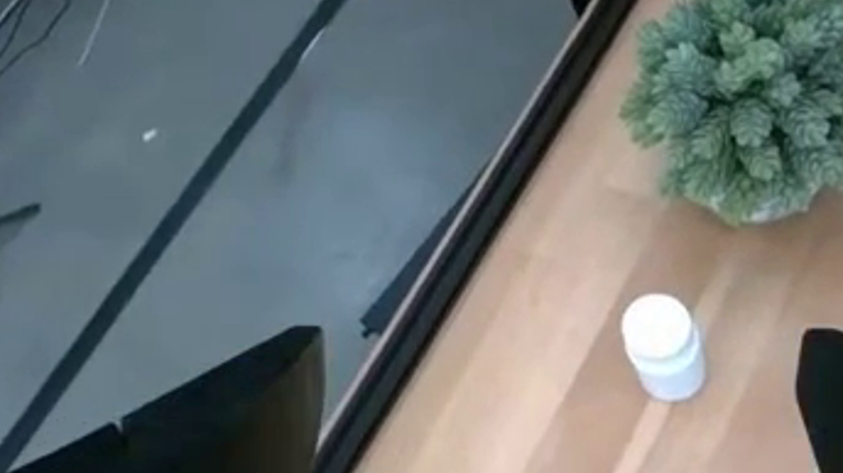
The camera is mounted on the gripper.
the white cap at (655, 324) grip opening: 35 mm
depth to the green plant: 406 mm
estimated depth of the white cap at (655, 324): 416 mm
